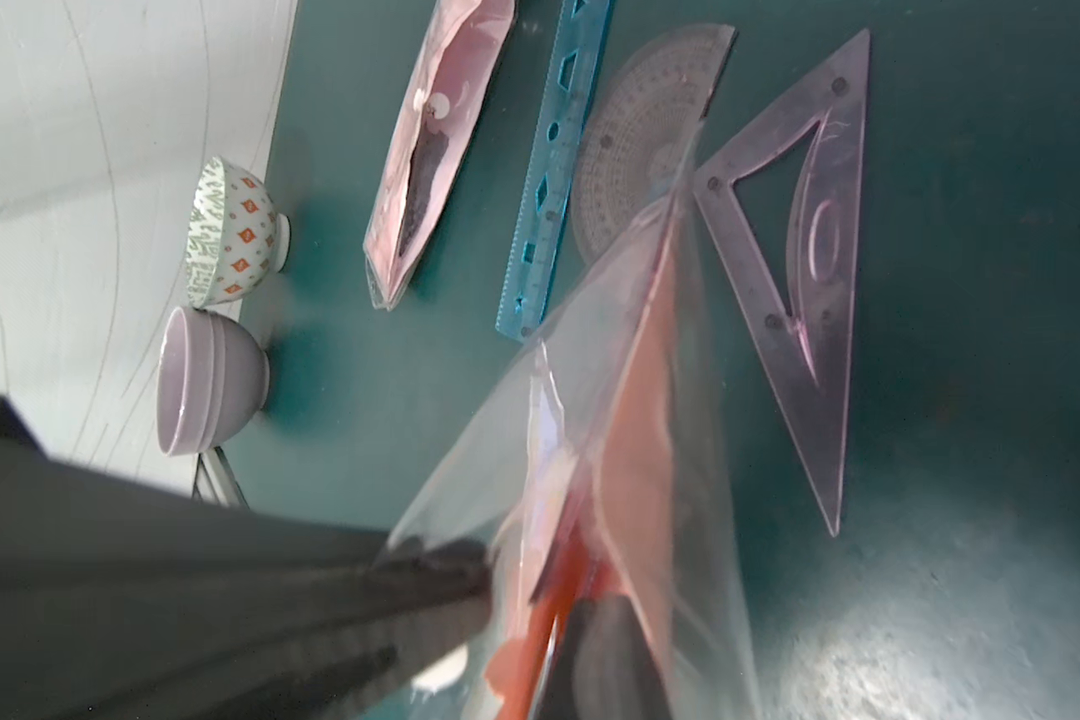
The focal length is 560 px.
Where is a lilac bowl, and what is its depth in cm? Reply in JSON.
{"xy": [210, 379], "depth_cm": 44.6}
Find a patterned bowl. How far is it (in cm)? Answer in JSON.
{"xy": [232, 231], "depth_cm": 44.1}
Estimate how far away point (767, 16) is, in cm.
19.0
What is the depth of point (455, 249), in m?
0.304
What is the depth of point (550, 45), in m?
0.267
